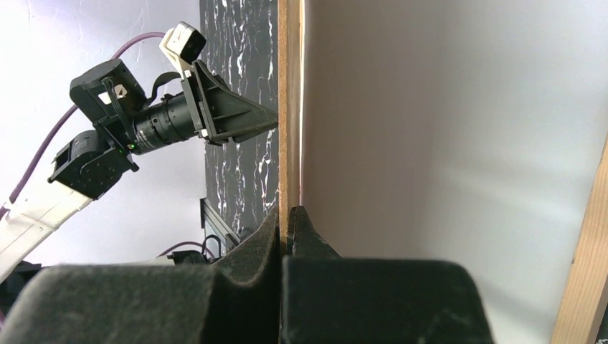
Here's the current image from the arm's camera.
Q: What is the distance between the camera and the point at 392,307?
Options: 1.2 inches | 0.7 inches
A: 1.2 inches
Q: What is the distance between the camera and the point at 487,198?
Options: 16.1 inches | 8.4 inches
A: 8.4 inches
Q: What is the distance between the camera and the point at 439,209?
Options: 15.1 inches | 9.6 inches
A: 9.6 inches
Q: What is the distance between the camera and the point at 118,112?
Options: 14.8 inches | 4.2 inches | 7.9 inches | 2.2 inches
A: 14.8 inches
Q: What is the distance between the camera and the point at 60,97?
Options: 7.4 inches | 26.2 inches | 13.9 inches
A: 26.2 inches
